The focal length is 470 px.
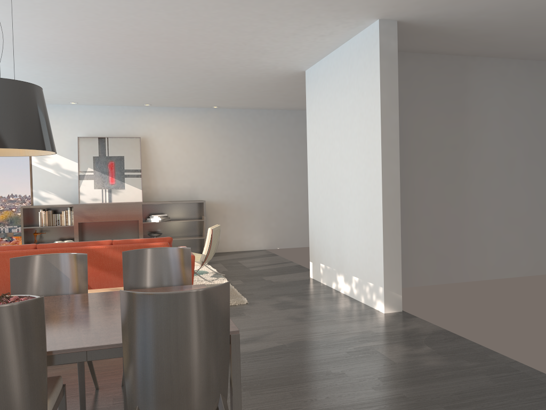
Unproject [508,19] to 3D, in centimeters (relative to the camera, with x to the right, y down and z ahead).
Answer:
(256, -197, 513)

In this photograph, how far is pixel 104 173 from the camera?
371 inches

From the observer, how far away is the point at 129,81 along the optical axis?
758 centimetres

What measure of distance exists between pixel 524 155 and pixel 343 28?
3524 mm

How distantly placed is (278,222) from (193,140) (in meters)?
2.64

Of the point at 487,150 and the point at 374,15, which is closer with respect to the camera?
the point at 374,15

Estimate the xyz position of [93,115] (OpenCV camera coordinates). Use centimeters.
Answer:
(-364, -173, 960)

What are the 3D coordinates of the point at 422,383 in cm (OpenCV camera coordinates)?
(104, 127, 329)

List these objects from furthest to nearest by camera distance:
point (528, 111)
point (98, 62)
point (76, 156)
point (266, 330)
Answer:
point (76, 156), point (528, 111), point (98, 62), point (266, 330)

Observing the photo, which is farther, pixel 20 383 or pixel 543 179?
pixel 543 179

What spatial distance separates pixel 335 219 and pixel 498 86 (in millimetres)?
3068

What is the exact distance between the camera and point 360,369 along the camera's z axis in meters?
3.57

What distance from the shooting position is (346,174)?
5.92 m

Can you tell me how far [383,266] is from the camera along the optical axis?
5096 mm

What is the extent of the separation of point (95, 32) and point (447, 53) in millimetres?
4493

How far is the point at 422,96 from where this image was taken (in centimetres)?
638

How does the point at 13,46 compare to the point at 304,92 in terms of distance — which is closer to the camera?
the point at 13,46

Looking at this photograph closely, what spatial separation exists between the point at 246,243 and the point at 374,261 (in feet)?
18.2

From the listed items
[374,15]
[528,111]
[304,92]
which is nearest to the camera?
[374,15]

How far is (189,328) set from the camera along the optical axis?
198 centimetres

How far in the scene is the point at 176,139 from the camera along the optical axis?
1008cm

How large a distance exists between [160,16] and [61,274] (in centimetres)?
284

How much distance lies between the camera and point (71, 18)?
4787 mm
